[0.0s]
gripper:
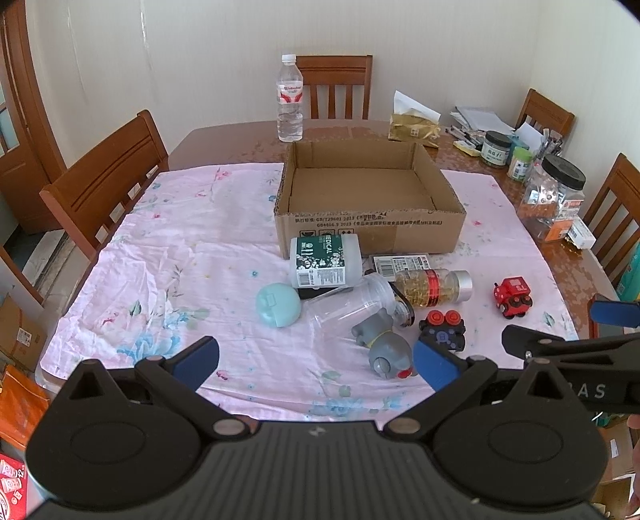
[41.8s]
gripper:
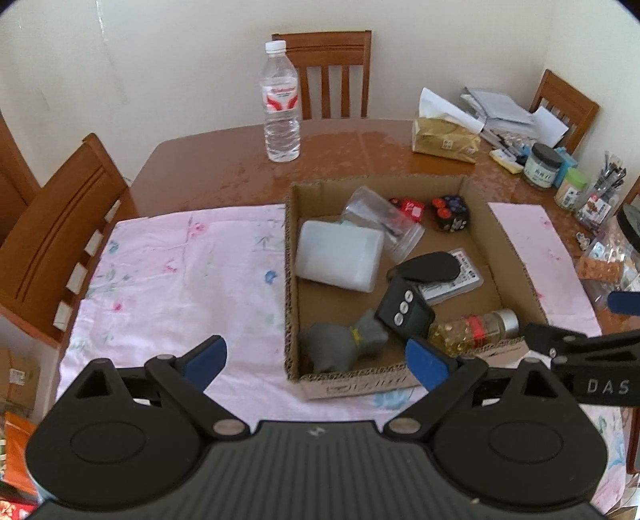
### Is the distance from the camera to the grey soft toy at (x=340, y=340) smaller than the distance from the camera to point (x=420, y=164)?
Yes.

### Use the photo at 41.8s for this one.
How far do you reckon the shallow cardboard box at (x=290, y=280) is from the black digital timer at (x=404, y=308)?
Around 112 millimeters.

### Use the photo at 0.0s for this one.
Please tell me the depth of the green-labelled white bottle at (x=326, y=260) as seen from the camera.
Around 337 millimeters.

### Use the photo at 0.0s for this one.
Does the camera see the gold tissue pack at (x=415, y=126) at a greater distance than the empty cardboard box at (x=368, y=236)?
Yes.

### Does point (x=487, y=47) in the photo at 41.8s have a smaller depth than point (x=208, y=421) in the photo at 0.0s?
No.

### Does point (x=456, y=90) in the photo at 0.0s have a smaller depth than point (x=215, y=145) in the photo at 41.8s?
No.

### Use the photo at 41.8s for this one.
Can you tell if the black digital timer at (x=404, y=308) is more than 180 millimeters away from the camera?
Yes.

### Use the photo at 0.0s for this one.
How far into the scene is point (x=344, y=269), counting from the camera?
Around 334 millimeters.

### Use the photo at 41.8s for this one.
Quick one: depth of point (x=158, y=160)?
Around 566 millimeters.

